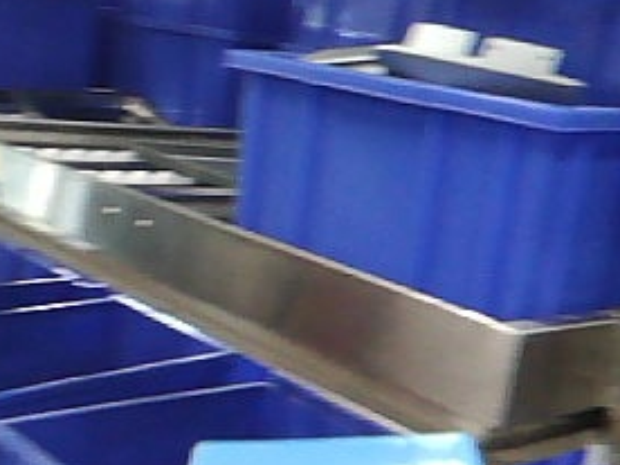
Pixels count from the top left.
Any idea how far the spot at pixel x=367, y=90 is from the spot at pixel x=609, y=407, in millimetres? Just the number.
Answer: 309
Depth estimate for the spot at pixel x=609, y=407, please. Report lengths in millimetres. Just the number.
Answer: 852
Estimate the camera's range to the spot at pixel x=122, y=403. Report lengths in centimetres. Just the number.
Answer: 156.1
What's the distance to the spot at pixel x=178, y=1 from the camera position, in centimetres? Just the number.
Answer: 178.0
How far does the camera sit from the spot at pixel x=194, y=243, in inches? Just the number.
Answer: 40.0
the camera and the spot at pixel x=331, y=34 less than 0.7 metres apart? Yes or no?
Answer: no
